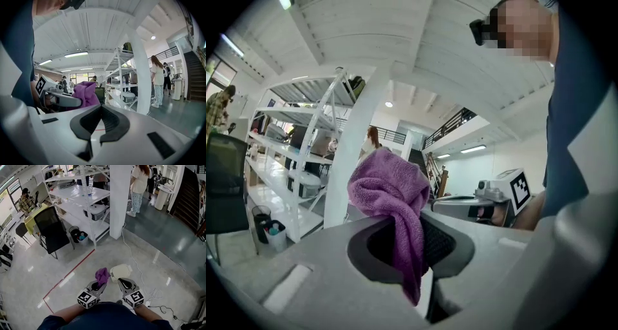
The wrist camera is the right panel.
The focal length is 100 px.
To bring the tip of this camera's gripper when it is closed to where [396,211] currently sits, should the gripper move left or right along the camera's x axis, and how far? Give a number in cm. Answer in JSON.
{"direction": "left", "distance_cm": 2.1}

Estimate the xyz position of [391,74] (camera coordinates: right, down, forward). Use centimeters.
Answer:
(-33.7, -153.4, 129.9)

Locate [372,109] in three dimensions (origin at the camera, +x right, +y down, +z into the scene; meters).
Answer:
(-0.524, -0.752, 1.202)

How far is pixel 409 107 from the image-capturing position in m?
6.722

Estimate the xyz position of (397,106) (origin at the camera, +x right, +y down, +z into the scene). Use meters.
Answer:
(-0.945, -4.303, 6.654)

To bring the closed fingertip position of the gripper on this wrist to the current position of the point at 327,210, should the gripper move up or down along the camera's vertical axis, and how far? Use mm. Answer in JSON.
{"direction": "down", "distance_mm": 530}

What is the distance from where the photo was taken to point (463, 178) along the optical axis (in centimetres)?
401.0

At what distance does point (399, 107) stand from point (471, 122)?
5.795 m

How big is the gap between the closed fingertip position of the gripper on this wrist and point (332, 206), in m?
1.371

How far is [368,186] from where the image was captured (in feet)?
0.304

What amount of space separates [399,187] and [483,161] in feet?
13.531

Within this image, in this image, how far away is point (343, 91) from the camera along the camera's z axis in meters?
0.867

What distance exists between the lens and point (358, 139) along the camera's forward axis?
44.01 inches

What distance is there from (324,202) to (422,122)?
7504mm

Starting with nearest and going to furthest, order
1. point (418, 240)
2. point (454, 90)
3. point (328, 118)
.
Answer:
point (418, 240), point (328, 118), point (454, 90)

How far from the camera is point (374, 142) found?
1.726 metres

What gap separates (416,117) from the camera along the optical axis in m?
7.048

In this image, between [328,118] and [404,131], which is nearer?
[328,118]

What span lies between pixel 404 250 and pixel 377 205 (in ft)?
0.181

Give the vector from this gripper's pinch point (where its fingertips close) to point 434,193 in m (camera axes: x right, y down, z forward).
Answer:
(0.997, 1.193, 3.779)

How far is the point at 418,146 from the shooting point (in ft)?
24.179

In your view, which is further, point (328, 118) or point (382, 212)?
point (328, 118)

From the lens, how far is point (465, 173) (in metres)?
3.945

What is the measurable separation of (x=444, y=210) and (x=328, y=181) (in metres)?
1.315

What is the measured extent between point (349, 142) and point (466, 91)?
2.162m

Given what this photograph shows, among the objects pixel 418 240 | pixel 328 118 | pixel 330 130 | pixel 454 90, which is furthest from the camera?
pixel 454 90

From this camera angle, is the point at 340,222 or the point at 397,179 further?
the point at 340,222
